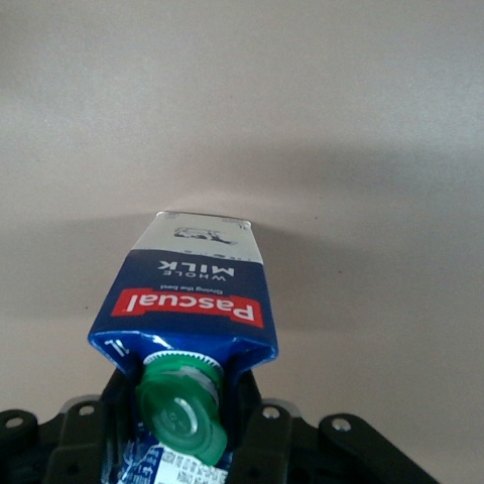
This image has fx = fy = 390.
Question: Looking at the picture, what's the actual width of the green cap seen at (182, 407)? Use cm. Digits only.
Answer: 3

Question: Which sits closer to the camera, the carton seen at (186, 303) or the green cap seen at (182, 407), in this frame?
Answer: green cap

